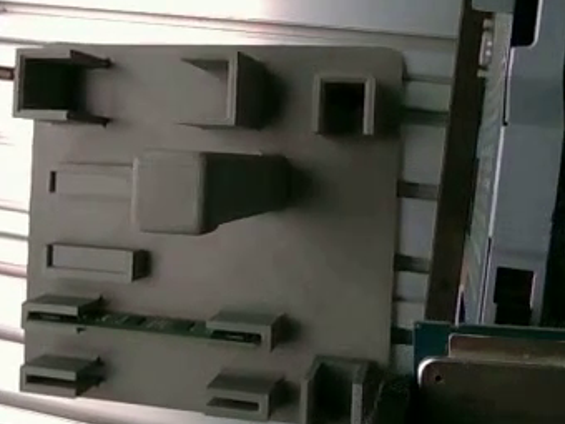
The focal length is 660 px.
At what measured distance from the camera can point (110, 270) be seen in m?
0.35

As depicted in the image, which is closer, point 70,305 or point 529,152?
point 529,152

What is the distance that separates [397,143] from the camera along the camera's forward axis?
12.49 inches

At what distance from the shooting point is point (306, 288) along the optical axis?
1.091 feet

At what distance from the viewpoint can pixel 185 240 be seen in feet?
1.14

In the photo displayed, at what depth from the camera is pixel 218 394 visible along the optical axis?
1.085 feet

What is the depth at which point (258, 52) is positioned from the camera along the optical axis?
0.33m

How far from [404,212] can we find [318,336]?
75 mm

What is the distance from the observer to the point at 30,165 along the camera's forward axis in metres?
0.37

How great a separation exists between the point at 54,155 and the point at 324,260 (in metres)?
0.16

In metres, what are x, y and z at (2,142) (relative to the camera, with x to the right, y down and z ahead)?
(-0.156, -0.040, 0.376)

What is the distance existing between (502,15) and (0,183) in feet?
0.94

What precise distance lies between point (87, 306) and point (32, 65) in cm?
12.5

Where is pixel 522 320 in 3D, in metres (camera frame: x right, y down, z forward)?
(0.064, 0.029, 0.174)

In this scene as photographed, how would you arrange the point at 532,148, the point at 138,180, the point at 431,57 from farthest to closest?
the point at 431,57 → the point at 138,180 → the point at 532,148

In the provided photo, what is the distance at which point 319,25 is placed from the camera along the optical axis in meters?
0.33

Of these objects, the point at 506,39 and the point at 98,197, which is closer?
the point at 506,39
